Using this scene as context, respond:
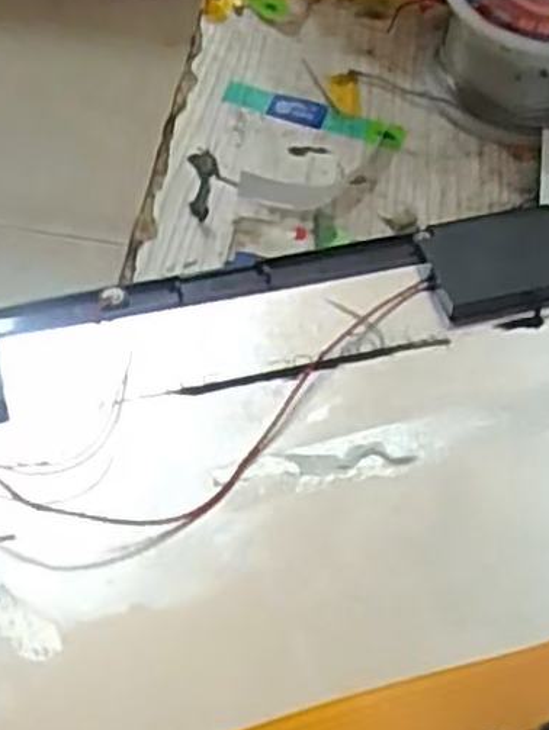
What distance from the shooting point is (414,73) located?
0.26 meters

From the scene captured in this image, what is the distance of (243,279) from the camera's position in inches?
7.96

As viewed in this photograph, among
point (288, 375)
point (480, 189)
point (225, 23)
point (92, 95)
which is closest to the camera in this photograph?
point (288, 375)

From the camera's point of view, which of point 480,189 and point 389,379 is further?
point 480,189

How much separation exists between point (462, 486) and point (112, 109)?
1.40m

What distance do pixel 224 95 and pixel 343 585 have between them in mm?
143

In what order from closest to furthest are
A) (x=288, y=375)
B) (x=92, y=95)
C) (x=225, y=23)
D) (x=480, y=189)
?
(x=288, y=375), (x=480, y=189), (x=225, y=23), (x=92, y=95)

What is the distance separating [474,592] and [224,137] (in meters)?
0.14

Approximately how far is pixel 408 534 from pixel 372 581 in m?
0.01

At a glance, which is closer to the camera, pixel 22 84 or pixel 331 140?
pixel 331 140

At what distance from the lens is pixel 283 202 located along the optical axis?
23.3 centimetres

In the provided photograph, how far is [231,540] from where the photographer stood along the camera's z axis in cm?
16.6

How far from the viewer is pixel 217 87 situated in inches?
10.04

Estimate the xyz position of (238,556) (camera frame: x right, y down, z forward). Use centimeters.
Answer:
(-0.6, 3.3, 16.5)

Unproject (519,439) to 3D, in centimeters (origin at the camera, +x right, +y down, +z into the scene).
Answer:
(4.7, 1.4, 18.0)

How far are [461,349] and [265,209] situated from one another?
0.07m

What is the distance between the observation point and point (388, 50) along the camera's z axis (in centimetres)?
27.0

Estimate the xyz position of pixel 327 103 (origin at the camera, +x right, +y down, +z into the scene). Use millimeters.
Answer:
(14, -68, 254)

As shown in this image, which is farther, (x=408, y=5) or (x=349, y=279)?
(x=408, y=5)

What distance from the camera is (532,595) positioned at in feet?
0.53

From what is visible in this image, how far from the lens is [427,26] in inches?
10.82

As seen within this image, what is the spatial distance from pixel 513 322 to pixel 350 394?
1.56 inches

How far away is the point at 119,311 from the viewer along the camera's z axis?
7.68 inches
